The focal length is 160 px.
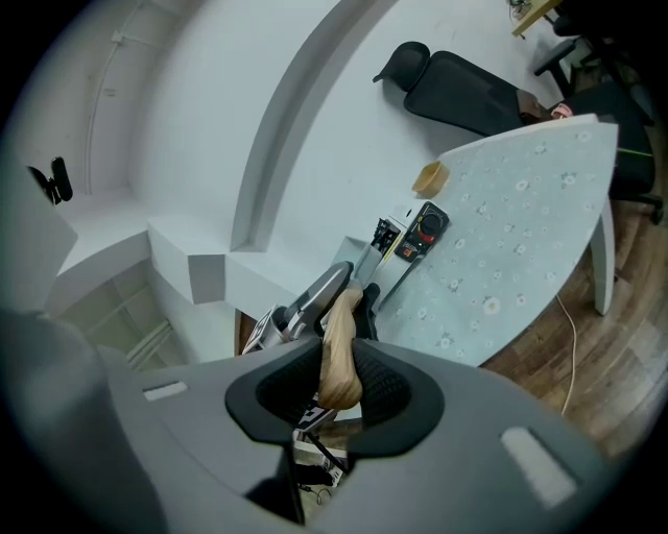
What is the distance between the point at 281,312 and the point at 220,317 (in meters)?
1.436

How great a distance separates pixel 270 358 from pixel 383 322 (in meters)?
0.347

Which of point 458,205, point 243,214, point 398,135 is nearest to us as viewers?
point 458,205

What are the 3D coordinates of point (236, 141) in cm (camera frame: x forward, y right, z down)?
(51.4, -43.0, -53.6)

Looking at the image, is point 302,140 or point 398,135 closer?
point 398,135

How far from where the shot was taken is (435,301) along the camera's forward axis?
0.240 m

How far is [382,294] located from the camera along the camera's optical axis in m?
0.394

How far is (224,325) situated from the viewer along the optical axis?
1220mm

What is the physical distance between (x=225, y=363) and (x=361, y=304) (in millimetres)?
143

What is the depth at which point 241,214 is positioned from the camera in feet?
2.357

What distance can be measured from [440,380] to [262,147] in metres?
0.868

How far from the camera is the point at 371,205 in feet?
2.269

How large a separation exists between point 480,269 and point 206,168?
3.528 ft

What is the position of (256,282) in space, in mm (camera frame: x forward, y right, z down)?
(787, -422, 96)

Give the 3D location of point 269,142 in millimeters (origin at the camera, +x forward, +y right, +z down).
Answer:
(600, -307, -573)

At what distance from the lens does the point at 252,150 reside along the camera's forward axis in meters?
0.535

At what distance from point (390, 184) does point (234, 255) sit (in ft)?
2.830

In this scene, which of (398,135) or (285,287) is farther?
(285,287)

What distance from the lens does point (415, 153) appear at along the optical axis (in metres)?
0.552

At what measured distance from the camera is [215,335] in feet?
4.467

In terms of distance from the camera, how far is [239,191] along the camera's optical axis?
61.5 cm

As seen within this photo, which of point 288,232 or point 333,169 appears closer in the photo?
point 333,169

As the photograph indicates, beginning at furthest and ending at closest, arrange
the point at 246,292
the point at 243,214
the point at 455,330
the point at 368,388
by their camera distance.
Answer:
the point at 246,292, the point at 243,214, the point at 455,330, the point at 368,388
